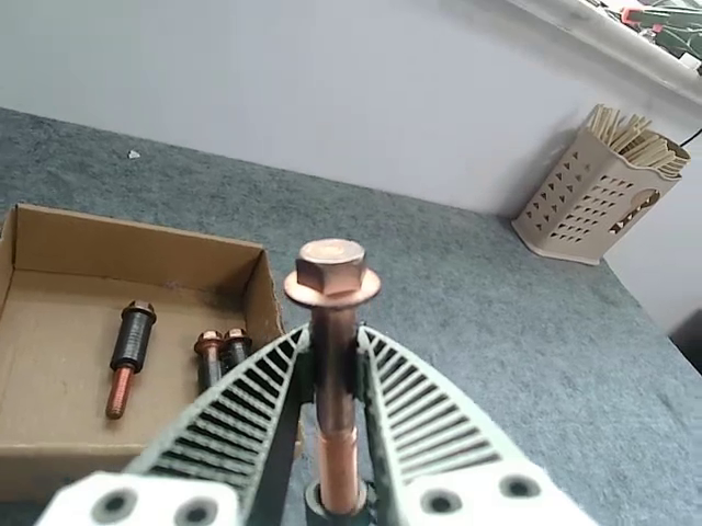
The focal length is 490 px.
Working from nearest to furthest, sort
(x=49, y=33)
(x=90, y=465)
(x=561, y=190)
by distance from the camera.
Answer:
(x=90, y=465) < (x=49, y=33) < (x=561, y=190)

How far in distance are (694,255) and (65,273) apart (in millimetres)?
1013

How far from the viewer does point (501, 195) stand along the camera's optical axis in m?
0.67

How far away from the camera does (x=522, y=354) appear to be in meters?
0.48

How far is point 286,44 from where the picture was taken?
0.44m

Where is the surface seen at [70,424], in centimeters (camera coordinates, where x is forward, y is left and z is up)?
(25.8, 14.5, -8.4)

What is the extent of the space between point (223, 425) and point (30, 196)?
0.34 meters

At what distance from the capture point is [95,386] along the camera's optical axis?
0.911 ft

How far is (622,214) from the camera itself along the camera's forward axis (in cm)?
65.7

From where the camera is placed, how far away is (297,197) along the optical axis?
19.99 inches

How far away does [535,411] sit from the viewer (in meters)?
0.43

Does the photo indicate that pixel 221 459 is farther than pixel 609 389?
No

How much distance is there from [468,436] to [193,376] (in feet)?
0.83

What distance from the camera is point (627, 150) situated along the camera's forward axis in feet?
2.04

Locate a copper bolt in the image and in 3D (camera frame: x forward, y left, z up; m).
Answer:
(331, 287), at (0.112, 0.004, -0.006)

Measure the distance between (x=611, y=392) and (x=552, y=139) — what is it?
0.31m

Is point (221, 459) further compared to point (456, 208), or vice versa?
point (456, 208)

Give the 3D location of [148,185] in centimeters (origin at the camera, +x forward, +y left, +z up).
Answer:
(42.0, 17.0, 6.6)
